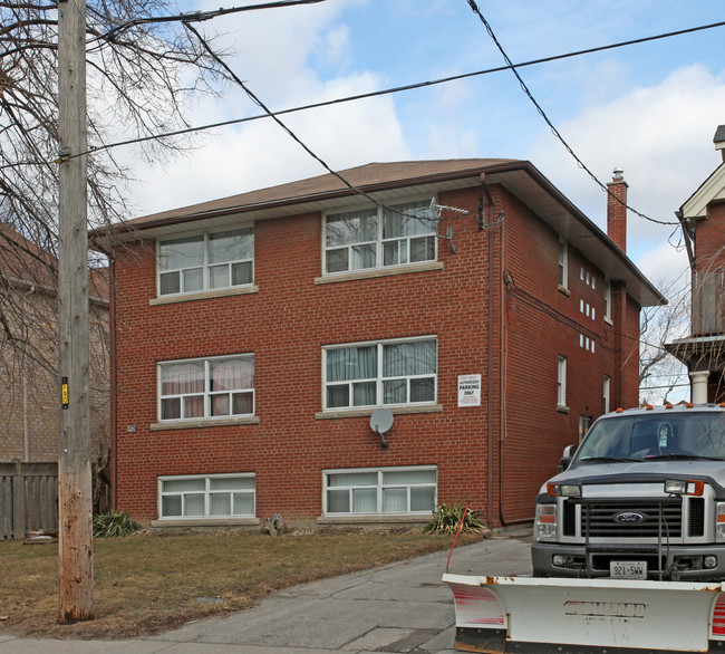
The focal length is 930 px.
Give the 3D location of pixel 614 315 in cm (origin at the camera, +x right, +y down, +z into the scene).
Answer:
(693, -32, 2566)

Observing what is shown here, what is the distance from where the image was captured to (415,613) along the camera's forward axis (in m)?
9.11

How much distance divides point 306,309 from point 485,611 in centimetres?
1244

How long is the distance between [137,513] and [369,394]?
20.7ft

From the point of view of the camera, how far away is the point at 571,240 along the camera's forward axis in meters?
21.4

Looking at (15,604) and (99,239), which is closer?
(15,604)

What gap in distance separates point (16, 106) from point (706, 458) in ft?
32.6

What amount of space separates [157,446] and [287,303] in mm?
4524

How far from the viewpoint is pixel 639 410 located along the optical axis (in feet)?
31.7

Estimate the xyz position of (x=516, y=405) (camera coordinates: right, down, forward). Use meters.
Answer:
(2.97, 1.51, 17.91)

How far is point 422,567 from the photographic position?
12.2 m

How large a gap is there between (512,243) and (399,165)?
15.5 ft

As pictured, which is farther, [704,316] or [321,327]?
[321,327]

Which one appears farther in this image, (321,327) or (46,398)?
(46,398)

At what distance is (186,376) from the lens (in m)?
20.7

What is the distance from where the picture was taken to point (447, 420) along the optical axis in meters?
17.5

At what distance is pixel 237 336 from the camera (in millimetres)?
19938

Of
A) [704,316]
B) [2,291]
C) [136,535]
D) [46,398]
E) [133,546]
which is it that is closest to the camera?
[704,316]

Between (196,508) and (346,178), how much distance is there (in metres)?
7.97

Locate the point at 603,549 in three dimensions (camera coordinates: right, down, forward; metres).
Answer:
(1.97, 1.82, 7.61)

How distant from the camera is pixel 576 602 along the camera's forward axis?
688 cm

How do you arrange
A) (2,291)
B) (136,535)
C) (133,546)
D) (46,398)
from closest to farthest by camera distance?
(2,291), (133,546), (136,535), (46,398)

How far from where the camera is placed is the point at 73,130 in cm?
958
